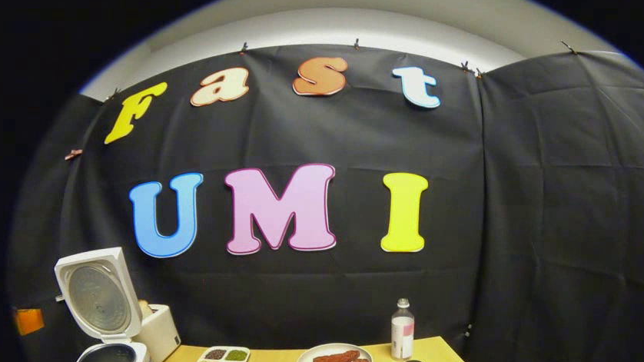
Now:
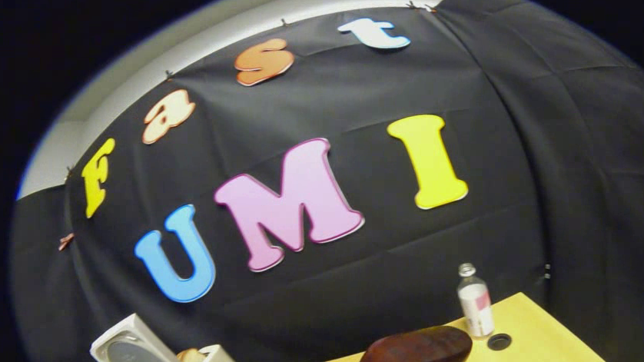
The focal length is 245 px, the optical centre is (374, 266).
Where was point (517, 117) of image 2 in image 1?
[492, 197]
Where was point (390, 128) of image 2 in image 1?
[386, 178]
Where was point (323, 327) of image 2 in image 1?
[265, 319]
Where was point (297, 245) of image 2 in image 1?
[275, 244]
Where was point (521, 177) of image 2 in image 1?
[472, 246]
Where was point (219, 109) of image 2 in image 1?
[266, 104]
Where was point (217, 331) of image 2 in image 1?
[168, 293]
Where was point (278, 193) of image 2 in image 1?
[278, 196]
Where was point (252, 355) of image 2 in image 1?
[192, 326]
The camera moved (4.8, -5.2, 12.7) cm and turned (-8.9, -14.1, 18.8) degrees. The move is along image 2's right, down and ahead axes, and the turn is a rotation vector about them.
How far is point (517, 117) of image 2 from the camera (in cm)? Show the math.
In image 1: (492, 197)
Lens distortion: too large to triangulate
Depth ≈ 58.4 cm
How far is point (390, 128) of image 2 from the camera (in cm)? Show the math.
In image 1: (386, 178)
Lens distortion: too large to triangulate
Depth ≈ 59.2 cm
